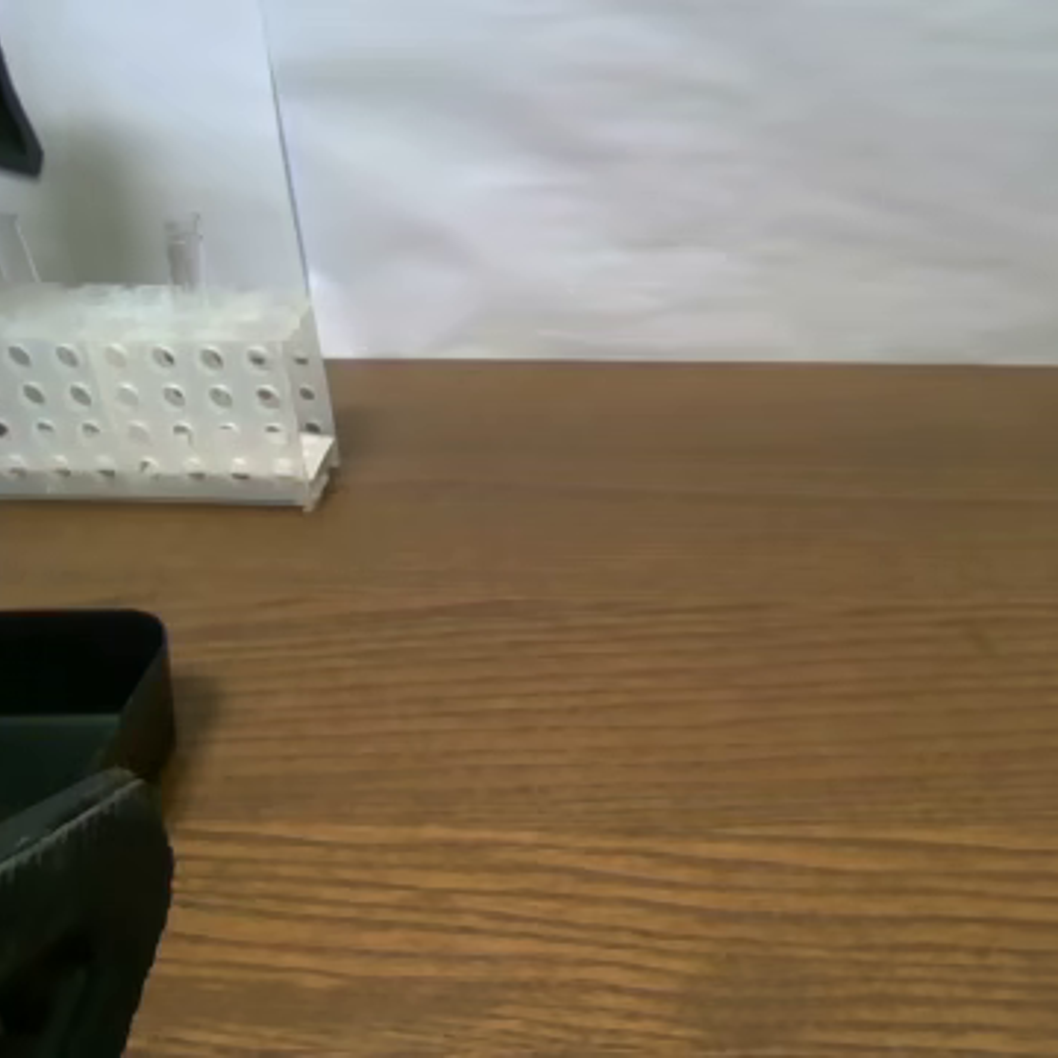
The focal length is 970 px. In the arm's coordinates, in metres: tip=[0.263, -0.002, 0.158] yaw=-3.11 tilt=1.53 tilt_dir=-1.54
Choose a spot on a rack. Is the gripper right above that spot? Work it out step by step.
Rack: pixel (133, 398)
Spot straight below the gripper: below the image
Error right in the image ≈ -0.235 m
Error up in the image ≈ 0.342 m
Image right, in the arm's axes = (cos(yaw), sin(yaw)) = (cos(-3.11), sin(-3.11)) = (-1.000, -0.032)
Image up, in the arm's axes = (-sin(yaw), cos(yaw)) = (0.032, -1.000)
Move = error right × image right + error up × image up = -0.235 × (-1.000, -0.032) + 0.342 × (0.032, -1.000) = (0.246, -0.334) m
Target = tip + move = (0.263, -0.002) + (0.246, -0.334) = (0.509, -0.336) m
Length of the move = √(0.246² + (-0.334)²) = 0.415 m
Lined up (within 0.02 m)? 0.415 ≥ 0.02, so no
